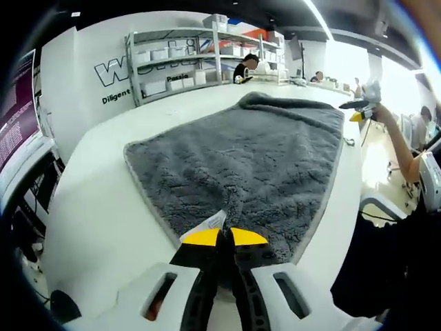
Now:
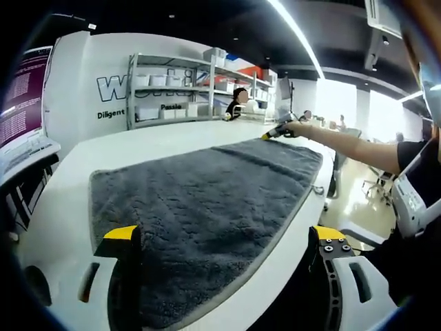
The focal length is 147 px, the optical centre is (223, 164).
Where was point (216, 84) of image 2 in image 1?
[221, 49]
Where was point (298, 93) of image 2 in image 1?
[307, 54]
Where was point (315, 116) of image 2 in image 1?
[327, 78]
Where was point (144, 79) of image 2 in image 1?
[145, 55]
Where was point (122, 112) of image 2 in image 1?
[127, 91]
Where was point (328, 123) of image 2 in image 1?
[341, 85]
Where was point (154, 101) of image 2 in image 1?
[159, 75]
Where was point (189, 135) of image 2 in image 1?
[204, 100]
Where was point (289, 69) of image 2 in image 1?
[296, 30]
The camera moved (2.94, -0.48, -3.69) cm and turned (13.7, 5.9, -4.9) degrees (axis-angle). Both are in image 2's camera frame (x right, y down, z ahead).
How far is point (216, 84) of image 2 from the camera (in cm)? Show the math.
Match in image 1: (221, 49)
Lens distortion: too large to triangulate
Depth by eye ≈ 304.0 cm
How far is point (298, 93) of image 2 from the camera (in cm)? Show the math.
Match in image 1: (307, 54)
Lens distortion: too large to triangulate
Depth by eye ≈ 485.7 cm
